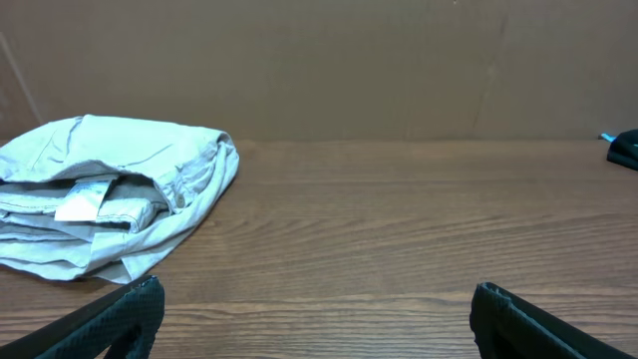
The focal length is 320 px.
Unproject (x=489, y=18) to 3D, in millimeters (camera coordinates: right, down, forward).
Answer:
(288, -275, 543)

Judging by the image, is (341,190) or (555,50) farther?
(555,50)

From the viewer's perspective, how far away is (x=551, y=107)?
0.642 m

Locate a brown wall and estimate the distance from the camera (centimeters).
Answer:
(319, 70), 56.0 centimeters

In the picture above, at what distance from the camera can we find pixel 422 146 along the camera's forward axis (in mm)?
616

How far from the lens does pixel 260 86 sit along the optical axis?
0.566 meters

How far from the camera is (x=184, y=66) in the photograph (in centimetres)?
53.7

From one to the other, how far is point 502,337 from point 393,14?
546 mm

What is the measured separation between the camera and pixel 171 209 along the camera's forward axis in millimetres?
359

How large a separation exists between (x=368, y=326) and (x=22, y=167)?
0.427m

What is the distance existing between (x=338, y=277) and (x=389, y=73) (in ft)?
1.293

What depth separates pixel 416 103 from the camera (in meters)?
0.608

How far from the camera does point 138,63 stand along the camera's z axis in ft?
1.732

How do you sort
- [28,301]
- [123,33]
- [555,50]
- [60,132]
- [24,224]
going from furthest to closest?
[555,50], [123,33], [60,132], [24,224], [28,301]

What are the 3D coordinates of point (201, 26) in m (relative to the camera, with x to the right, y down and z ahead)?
(-0.187, -0.244, 0.508)

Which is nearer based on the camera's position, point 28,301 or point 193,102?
point 28,301

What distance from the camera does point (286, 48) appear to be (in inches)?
21.13

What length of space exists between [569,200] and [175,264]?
1.741 feet
